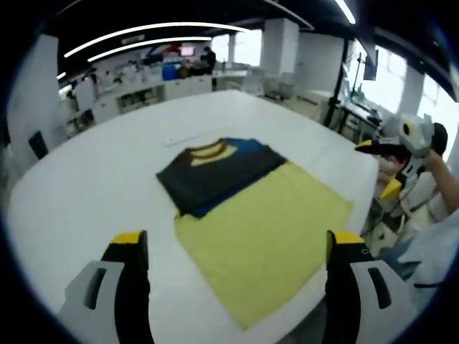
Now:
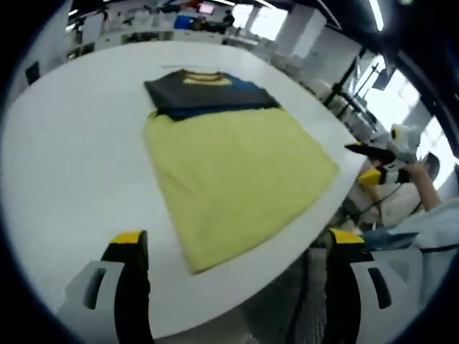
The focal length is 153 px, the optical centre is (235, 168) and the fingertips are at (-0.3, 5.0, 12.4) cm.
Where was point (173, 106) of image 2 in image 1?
[193, 205]
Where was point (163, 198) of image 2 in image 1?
[210, 288]
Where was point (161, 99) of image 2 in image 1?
[180, 200]
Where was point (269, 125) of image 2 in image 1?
[281, 187]
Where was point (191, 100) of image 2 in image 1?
[206, 192]
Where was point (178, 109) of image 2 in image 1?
[198, 206]
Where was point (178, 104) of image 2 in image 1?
[196, 201]
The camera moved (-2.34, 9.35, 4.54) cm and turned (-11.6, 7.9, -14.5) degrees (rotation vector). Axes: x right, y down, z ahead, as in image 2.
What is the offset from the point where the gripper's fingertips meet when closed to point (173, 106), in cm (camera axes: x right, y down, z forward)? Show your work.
Same point in image 1: (193, 205)
Lens distortion: too large to triangulate
Depth ≈ 23.7 cm
Right of the camera ≈ -11.0 cm
Down from the camera ≈ -10.9 cm
Offset = (right, down, depth) - fingertips = (-11.0, -10.9, 23.7) - (-0.3, 5.0, 12.4) = (-10.7, -15.9, 11.3) cm
Between the fingers? no
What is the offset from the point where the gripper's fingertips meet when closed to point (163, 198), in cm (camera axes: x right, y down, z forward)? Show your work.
Same point in image 1: (210, 288)
Lens distortion: too large to triangulate
Depth ≈ 15.6 cm
Right of the camera ≈ -8.2 cm
Down from the camera ≈ 3.3 cm
Offset = (right, down, depth) - fingertips = (-8.2, 3.3, 15.6) - (-0.3, 5.0, 12.4) = (-7.9, -1.7, 3.2) cm
Between the fingers? no
